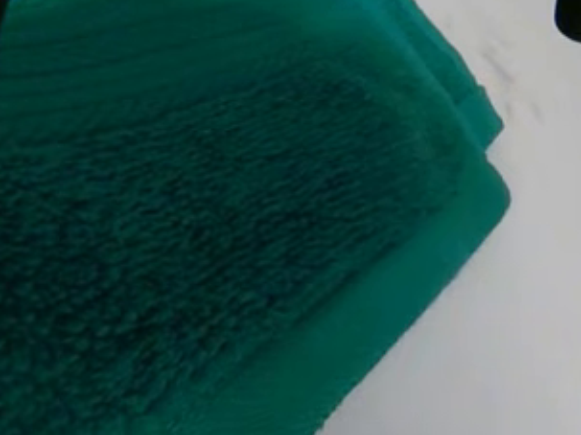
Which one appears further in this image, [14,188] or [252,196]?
[252,196]

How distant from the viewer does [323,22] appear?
0.205m

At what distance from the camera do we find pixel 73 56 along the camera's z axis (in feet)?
0.516

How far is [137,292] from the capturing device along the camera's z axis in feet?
0.474

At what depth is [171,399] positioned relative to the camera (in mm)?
139

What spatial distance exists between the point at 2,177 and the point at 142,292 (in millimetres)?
32

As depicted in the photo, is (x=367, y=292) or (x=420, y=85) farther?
(x=420, y=85)

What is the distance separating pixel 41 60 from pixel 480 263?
0.139 meters

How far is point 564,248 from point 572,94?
0.294 ft

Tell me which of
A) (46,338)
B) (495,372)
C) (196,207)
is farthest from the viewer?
(495,372)

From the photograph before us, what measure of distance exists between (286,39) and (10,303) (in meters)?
0.100

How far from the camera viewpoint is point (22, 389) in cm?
12.6

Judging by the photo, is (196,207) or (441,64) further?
(441,64)

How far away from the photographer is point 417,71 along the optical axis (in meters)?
0.221

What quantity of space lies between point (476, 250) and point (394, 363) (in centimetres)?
5.5

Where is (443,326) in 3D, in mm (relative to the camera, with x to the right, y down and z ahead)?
(43, 31, 208)

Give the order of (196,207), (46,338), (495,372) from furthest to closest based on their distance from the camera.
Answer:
1. (495,372)
2. (196,207)
3. (46,338)

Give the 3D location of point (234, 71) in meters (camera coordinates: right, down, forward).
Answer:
(-0.013, -0.034, 0.182)

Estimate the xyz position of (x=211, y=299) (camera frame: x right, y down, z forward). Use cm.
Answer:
(-1.6, 1.7, 15.3)

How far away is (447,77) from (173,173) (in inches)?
4.90

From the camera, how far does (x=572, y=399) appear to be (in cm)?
23.0

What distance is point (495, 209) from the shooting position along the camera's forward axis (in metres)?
0.240

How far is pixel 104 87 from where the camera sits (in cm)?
15.9
